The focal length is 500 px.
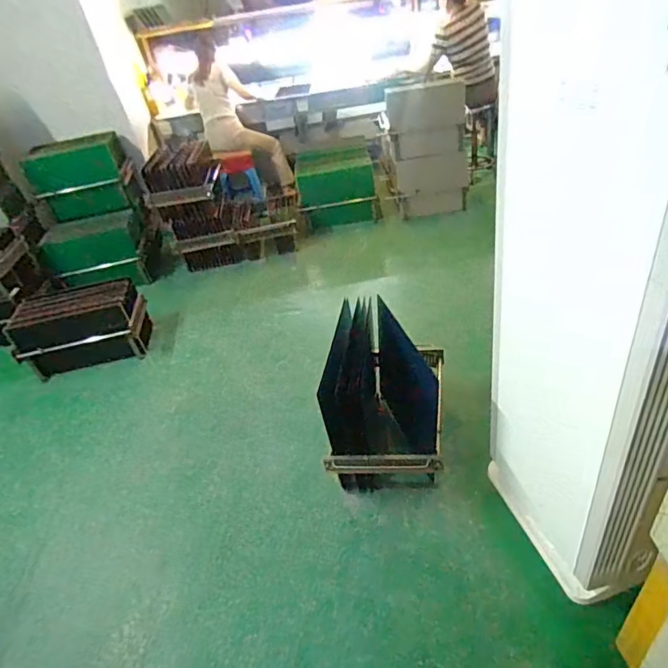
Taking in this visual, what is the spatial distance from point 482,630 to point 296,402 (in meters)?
1.258

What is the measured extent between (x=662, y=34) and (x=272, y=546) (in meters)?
1.730

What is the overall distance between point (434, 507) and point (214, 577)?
0.822m

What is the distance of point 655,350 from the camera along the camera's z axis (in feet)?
2.706

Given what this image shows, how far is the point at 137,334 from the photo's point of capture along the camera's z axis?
9.077 ft

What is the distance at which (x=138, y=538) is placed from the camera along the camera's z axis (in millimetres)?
1911

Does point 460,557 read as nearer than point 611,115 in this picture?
No

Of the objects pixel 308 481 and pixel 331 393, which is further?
pixel 308 481

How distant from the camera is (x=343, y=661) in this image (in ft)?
4.523

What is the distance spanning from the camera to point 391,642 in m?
1.385

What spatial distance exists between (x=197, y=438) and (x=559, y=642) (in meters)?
1.649

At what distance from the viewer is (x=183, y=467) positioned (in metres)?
2.145

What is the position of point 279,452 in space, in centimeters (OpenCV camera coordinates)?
(-22.3, 51.6, 208.6)

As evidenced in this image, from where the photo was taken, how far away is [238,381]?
8.456 ft

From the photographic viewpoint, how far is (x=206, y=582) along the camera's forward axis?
1704mm

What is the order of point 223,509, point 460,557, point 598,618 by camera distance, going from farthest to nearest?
point 223,509
point 460,557
point 598,618

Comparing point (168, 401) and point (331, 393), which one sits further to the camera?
point (168, 401)

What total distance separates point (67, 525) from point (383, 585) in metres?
1.343

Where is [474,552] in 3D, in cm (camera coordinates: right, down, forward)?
(48.3, 75.8, 159.1)

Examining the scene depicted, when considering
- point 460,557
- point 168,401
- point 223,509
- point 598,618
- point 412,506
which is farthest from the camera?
point 168,401

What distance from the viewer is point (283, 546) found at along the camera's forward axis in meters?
1.745

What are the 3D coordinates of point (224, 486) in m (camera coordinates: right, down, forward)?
(-0.439, 0.640, 2.016)

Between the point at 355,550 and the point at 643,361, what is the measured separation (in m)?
1.187
